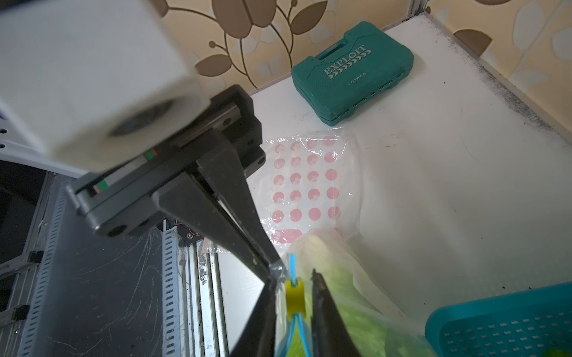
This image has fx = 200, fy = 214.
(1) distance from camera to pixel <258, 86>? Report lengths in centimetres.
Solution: 66.6
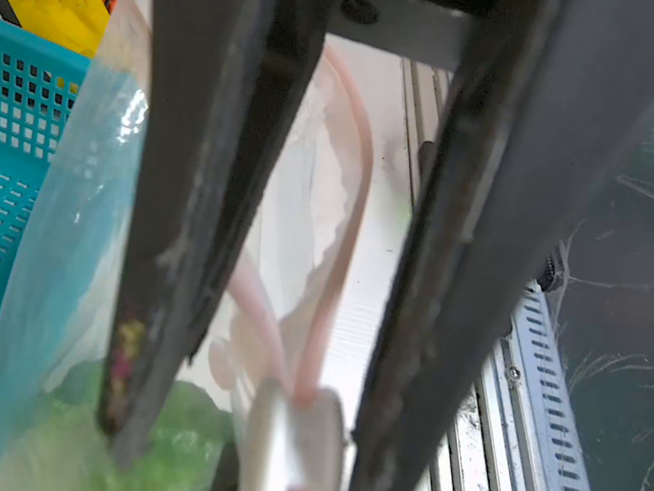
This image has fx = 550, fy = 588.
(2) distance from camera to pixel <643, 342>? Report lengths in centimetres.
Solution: 57.3
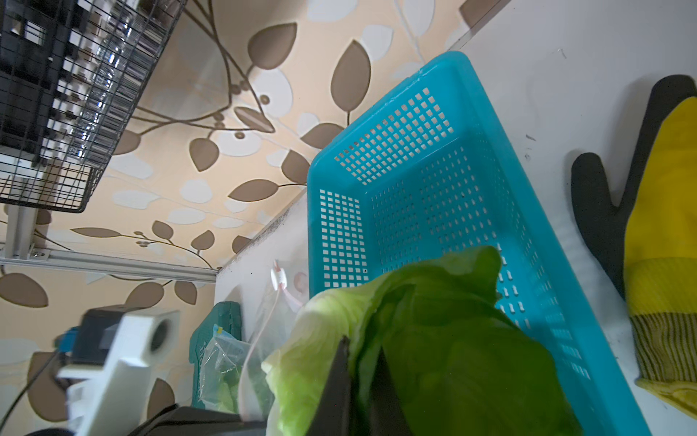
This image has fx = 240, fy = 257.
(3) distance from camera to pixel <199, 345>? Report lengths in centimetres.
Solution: 63.9
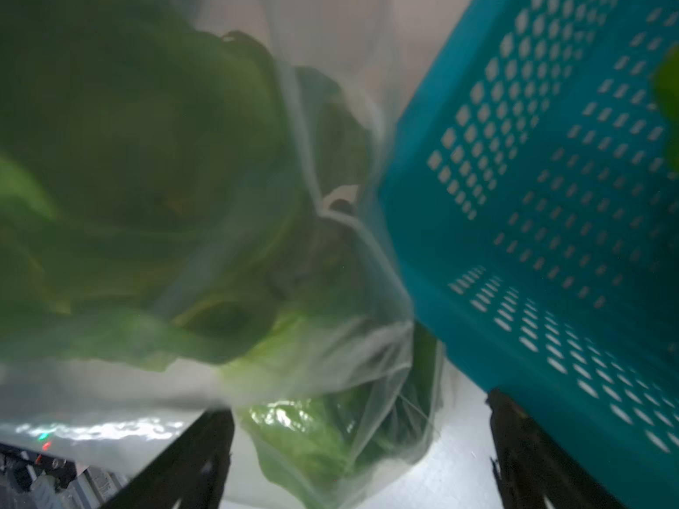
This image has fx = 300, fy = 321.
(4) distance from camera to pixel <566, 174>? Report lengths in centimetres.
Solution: 17.4
